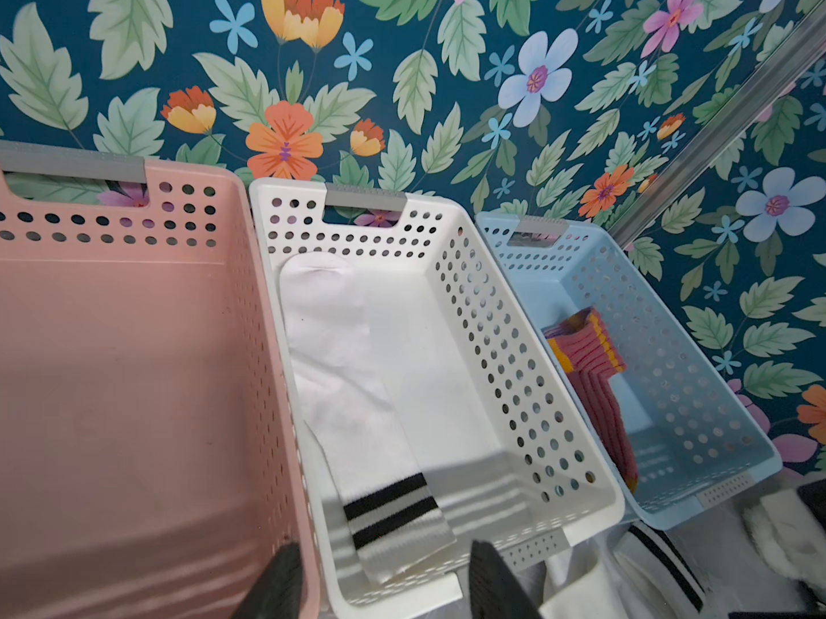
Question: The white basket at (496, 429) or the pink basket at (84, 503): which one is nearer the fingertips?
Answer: pink basket

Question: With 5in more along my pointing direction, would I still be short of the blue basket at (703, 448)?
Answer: yep

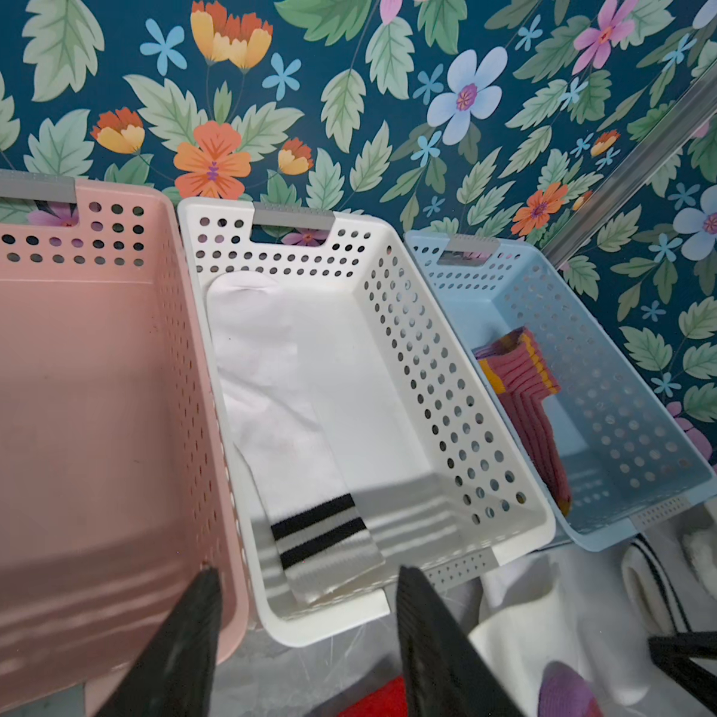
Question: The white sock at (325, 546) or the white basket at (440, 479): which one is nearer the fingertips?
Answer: white sock

